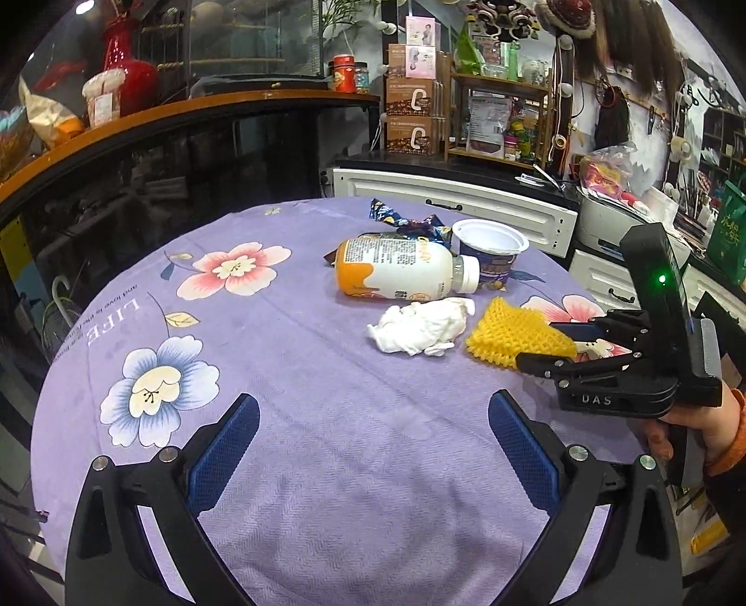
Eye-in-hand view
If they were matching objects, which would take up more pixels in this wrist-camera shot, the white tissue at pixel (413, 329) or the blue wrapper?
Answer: the white tissue
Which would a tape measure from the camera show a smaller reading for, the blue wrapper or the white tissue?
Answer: the white tissue
